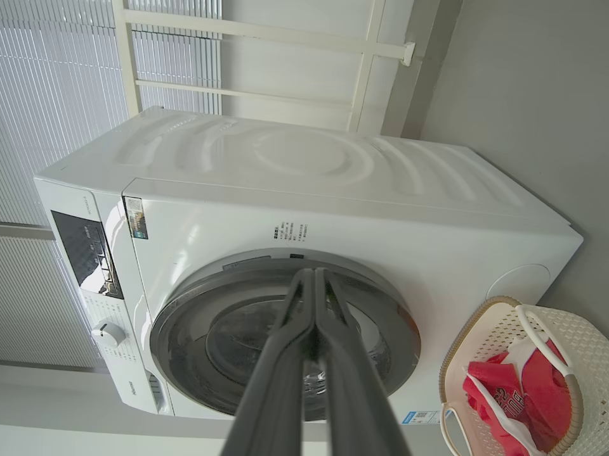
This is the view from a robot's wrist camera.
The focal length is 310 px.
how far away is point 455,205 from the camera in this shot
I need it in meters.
0.502 meters.

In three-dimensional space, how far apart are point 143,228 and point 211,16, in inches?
44.2 inches.

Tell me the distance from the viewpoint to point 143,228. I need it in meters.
0.453 meters.

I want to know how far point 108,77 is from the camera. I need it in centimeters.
132.1 centimeters.

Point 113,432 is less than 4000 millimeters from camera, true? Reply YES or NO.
YES.

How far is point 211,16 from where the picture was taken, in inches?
48.3 inches.

